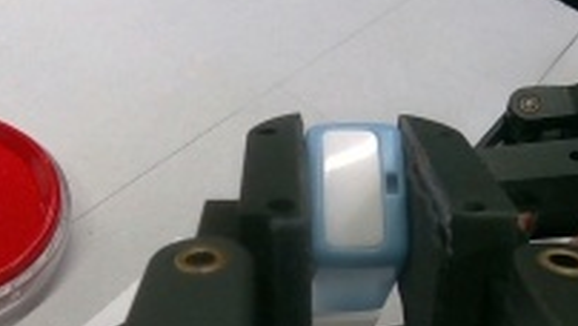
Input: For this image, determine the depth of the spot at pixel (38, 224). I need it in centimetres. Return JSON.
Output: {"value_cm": 19.0}
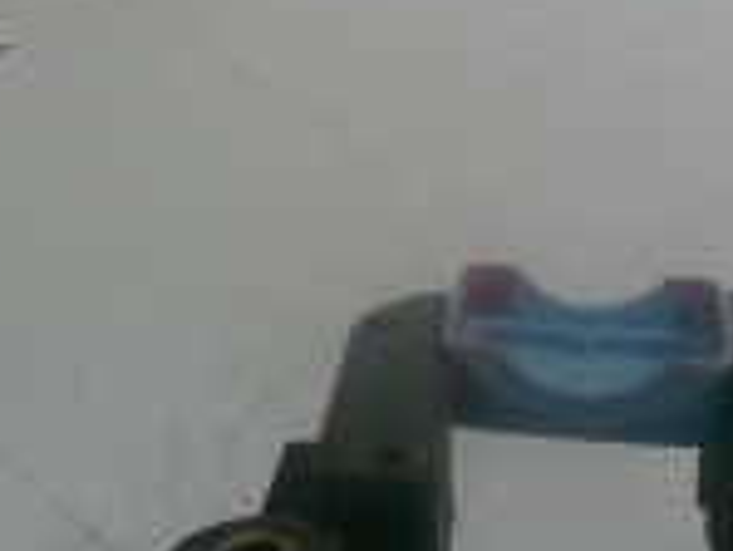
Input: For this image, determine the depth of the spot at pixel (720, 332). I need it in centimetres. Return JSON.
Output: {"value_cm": 8.3}
